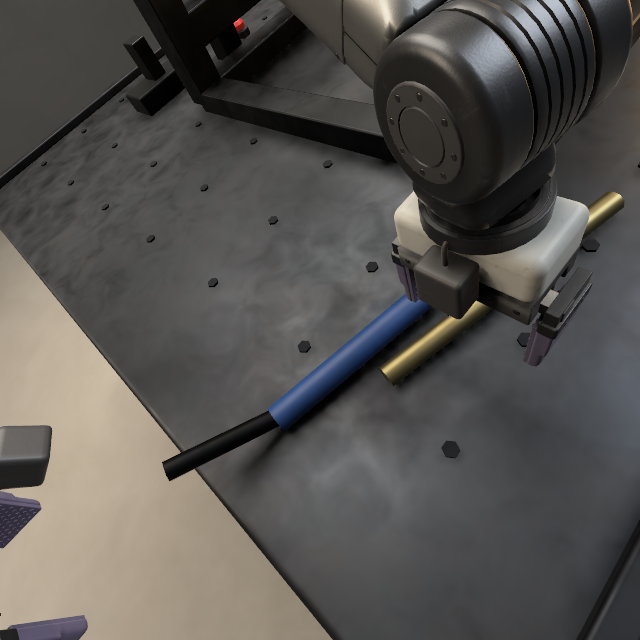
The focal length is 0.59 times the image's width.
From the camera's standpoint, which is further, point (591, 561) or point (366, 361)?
point (366, 361)

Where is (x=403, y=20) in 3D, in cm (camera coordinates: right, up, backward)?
(3.2, 11.5, -14.9)

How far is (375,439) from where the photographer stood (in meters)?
0.372

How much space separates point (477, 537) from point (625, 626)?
0.095 meters

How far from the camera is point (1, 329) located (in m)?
2.162

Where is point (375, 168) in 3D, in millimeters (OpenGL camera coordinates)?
(82, 224, -573)

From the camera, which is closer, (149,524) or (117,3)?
(149,524)

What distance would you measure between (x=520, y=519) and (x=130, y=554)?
4.550 feet

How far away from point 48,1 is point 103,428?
2793mm

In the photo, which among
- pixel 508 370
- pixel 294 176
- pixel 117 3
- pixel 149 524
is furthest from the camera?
pixel 117 3

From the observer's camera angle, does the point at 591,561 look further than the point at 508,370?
No

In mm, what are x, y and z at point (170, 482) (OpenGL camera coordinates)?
(-526, -572, -1360)

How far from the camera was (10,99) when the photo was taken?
2.568 m

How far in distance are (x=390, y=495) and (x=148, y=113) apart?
38.37 inches

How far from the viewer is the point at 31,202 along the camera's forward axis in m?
0.882

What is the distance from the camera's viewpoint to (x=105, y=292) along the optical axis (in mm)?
623

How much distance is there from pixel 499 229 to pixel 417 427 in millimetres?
226

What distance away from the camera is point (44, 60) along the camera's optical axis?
2.602 metres

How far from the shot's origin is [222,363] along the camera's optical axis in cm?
47.6

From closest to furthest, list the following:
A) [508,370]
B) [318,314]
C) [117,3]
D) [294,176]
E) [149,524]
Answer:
[508,370] → [318,314] → [294,176] → [149,524] → [117,3]

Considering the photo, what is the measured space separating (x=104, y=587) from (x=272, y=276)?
1.325m

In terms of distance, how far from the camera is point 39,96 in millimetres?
2665

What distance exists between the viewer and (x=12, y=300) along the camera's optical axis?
7.477ft
